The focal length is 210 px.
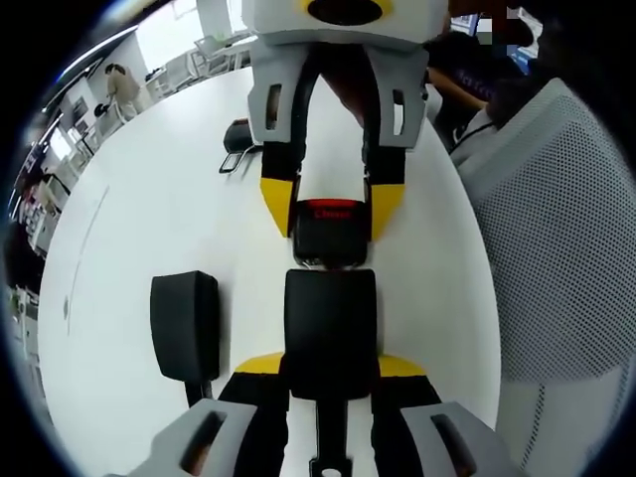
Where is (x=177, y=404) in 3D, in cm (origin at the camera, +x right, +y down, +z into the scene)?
(-12.5, 12.3, 10.6)

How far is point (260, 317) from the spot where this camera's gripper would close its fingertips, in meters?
0.058

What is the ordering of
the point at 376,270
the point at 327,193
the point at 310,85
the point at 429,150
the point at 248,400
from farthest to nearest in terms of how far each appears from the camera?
the point at 429,150, the point at 327,193, the point at 376,270, the point at 310,85, the point at 248,400

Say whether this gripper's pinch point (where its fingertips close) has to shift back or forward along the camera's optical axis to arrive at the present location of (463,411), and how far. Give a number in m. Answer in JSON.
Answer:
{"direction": "back", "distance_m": 0.069}

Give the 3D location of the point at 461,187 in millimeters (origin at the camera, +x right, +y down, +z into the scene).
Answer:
(140, -71, 184)

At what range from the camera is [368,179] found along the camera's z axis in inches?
5.07

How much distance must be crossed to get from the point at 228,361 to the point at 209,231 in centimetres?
11.1

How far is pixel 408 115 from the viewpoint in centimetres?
9.6

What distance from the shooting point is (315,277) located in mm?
115

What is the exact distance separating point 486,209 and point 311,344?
0.211 m

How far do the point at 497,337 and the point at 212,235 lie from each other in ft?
0.859

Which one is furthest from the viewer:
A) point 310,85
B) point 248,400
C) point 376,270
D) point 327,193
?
point 327,193

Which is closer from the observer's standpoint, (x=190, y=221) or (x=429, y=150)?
(x=190, y=221)

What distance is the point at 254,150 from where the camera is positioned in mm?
204

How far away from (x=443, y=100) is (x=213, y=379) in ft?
2.970

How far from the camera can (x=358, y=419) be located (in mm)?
110

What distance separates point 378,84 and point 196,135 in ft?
0.917

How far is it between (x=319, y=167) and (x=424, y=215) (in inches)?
4.23

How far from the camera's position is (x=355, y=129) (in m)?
0.216

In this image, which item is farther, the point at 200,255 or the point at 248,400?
the point at 200,255

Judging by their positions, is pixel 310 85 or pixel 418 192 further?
pixel 418 192

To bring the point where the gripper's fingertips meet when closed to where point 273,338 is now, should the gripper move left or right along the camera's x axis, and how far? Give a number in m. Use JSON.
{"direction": "left", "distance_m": 0.041}

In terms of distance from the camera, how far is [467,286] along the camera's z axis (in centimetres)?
14.5

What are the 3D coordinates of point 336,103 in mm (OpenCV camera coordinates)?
(10, -213, 243)

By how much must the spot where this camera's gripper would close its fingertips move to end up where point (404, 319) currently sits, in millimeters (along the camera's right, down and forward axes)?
(50, -13, 21)

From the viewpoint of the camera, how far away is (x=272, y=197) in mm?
132

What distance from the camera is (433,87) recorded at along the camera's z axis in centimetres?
55.5
